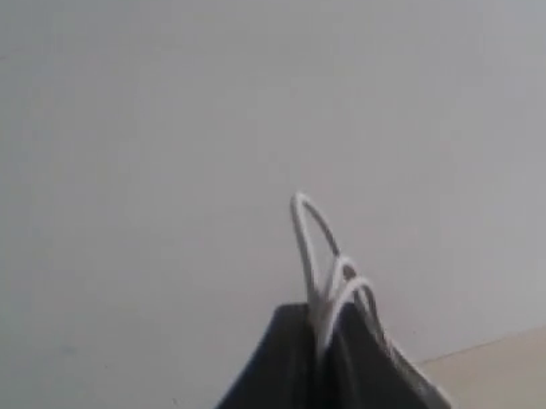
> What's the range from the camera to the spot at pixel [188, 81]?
Around 471 mm.
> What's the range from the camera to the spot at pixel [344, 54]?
Around 509 mm.
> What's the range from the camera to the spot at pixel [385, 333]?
Around 669 mm.
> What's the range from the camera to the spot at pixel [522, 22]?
Around 562 mm.
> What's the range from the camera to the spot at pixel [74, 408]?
Around 565 mm.
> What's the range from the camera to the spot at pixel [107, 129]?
Around 465 mm.
